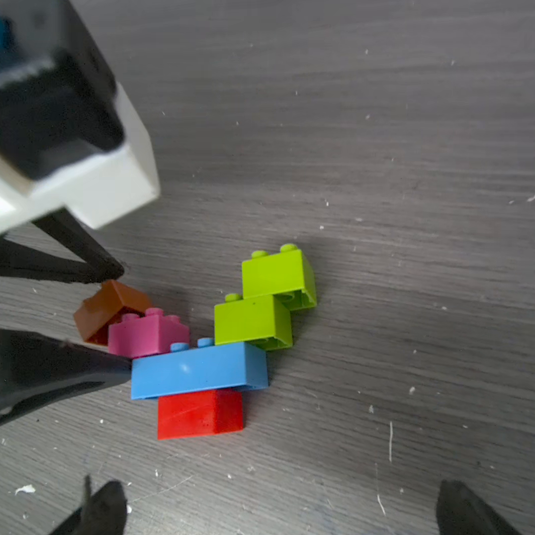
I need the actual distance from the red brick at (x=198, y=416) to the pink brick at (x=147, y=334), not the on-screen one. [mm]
Around 50 millimetres, point to point.

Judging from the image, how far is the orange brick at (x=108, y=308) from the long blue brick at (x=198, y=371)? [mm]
About 67 millimetres, straight-line.

